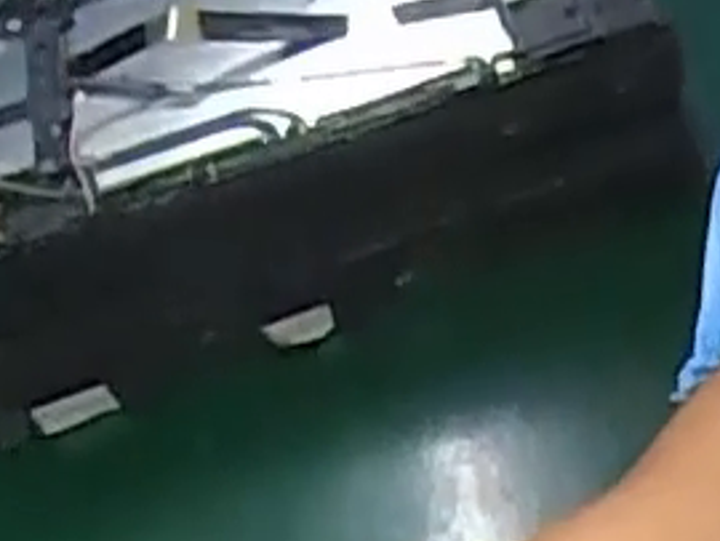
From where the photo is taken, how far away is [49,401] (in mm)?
490

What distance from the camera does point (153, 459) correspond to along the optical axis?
511 mm

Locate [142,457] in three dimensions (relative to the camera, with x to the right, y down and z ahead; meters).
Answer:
(-0.071, 0.061, 0.510)

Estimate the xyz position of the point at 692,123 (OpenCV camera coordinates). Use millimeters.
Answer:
(103, -46, 468)

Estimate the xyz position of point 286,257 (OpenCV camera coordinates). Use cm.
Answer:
(-2.2, -0.4, 47.0)

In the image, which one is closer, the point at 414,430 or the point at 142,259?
the point at 142,259

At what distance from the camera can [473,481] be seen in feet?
1.449

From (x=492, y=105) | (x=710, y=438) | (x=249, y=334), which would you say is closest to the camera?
(x=710, y=438)

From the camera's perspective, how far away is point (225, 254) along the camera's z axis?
46.5 centimetres

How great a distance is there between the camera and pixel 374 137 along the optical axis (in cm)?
44.5

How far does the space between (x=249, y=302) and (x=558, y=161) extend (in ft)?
0.347

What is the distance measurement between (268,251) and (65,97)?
0.276 feet

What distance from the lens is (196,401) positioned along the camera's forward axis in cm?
50.2

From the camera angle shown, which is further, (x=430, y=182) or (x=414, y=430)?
(x=414, y=430)

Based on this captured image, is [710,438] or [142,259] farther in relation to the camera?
[142,259]

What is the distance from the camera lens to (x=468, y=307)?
0.499 m

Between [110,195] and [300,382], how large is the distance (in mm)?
96

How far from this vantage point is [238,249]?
1.522ft

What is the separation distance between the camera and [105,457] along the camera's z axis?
0.507 m

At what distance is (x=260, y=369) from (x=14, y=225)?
0.299ft

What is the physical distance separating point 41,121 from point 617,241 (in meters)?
0.186

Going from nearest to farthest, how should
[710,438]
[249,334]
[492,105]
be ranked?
[710,438] < [492,105] < [249,334]

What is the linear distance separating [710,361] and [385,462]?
18.0 cm
